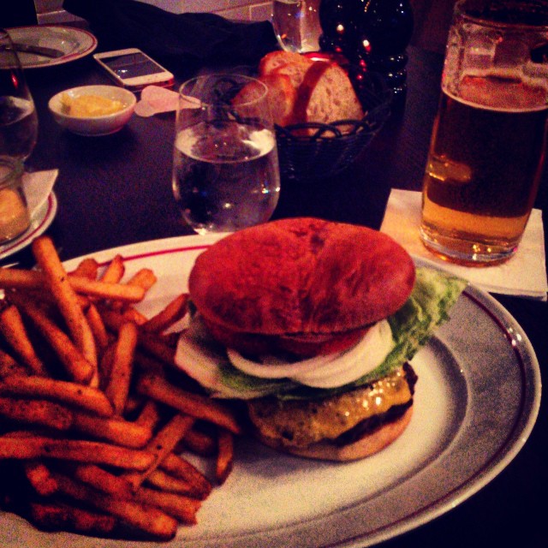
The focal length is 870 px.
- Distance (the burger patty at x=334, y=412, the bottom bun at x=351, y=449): 0.8 inches.
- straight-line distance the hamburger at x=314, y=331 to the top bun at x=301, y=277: 1.2 inches.
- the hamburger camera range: 17.6 inches.
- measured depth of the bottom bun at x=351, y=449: 18.0 inches.
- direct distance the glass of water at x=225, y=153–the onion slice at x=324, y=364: 6.8 inches.
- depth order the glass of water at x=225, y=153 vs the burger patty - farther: The glass of water.
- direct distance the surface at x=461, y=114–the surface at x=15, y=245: 12.0 inches.
